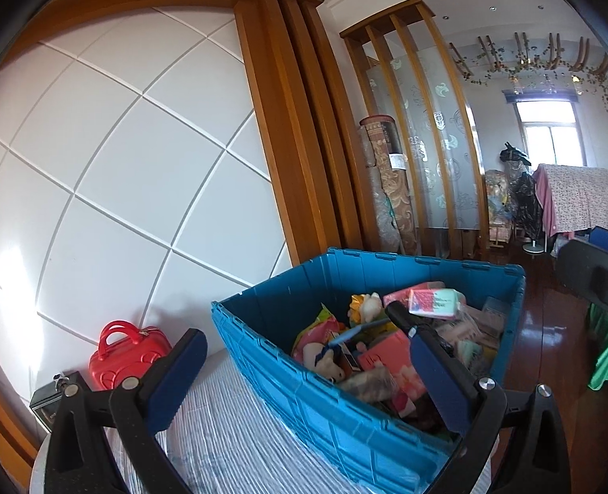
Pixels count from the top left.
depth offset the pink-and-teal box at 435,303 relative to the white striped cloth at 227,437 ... -118 mm.
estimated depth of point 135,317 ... 659 mm.
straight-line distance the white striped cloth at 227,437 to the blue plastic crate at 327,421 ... 433 mm.
